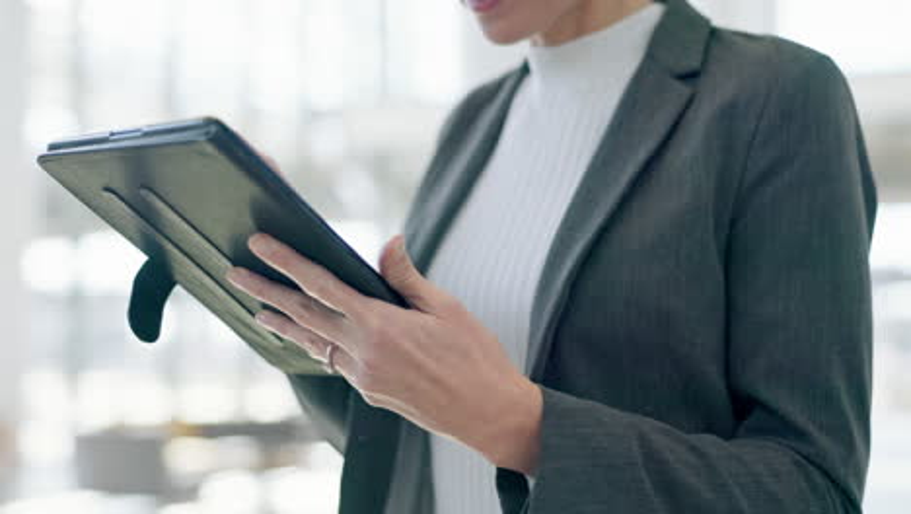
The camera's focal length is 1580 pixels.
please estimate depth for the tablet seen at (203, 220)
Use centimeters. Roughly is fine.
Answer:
Close to 93 cm.
